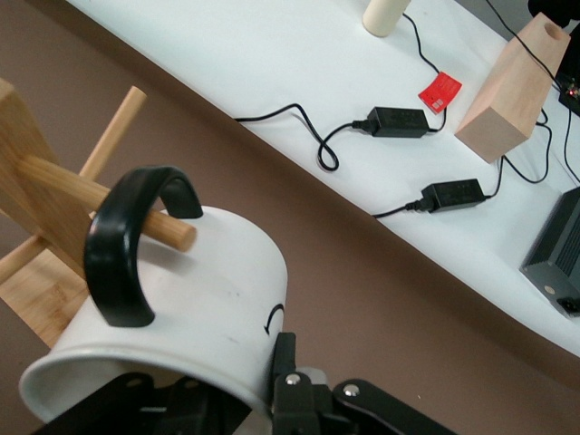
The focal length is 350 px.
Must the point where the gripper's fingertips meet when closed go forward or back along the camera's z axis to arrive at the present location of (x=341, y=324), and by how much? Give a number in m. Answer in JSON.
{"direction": "forward", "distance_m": 0.311}

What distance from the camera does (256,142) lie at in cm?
53.6

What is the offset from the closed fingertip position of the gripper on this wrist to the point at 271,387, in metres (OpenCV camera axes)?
(0.003, -0.003, -0.040)

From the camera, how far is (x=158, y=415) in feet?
0.331

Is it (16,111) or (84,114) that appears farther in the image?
(84,114)

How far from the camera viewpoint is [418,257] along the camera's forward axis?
0.553 metres

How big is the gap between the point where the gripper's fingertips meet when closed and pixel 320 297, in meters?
0.322

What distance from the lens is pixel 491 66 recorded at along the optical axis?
2.725 feet

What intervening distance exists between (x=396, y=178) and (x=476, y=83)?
0.375 meters

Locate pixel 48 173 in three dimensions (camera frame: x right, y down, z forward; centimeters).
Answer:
(-9.0, -1.8, 12.8)

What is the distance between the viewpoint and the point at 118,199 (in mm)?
101

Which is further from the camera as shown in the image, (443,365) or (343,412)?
(443,365)

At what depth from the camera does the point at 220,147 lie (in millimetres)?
514

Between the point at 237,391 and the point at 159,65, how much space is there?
1.816 ft

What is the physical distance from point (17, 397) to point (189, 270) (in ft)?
1.146

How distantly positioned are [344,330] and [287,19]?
1.878ft

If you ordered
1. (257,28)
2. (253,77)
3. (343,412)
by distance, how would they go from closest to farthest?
(343,412), (253,77), (257,28)

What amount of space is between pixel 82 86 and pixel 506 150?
0.721m

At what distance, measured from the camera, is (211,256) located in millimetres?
139

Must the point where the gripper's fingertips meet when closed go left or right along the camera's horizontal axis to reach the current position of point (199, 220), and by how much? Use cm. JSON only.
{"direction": "left", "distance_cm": 3.0}

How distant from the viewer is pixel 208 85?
556 millimetres

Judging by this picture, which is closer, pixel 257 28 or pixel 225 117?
pixel 225 117

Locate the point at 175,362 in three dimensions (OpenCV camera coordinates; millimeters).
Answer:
(-35, 42, 104)

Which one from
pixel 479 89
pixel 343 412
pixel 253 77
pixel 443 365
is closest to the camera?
pixel 343 412

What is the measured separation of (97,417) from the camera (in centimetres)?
9.7

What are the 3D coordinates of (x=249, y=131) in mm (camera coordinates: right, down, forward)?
(-66, -138, 541)
